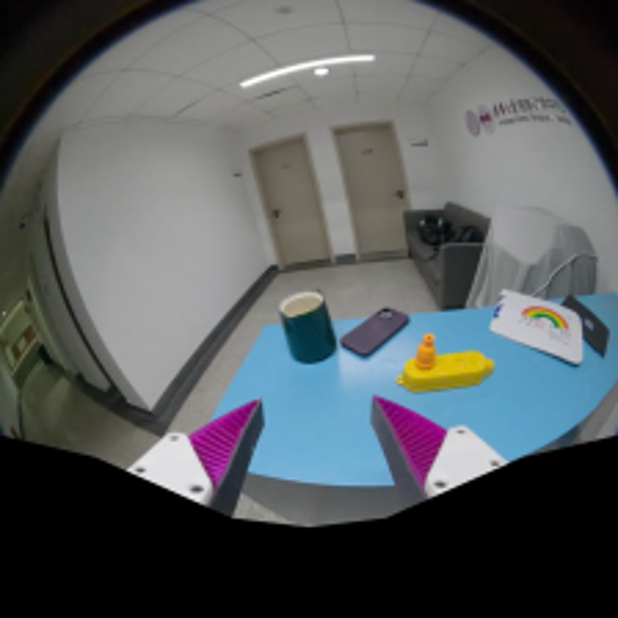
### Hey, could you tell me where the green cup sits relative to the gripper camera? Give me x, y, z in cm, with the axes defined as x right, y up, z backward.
(-0.8, -2.9, -43.6)

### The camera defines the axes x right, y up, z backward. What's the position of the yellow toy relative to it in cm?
(23.3, -9.4, -34.0)

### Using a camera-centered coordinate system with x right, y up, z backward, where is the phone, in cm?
(14.3, -5.2, -50.1)

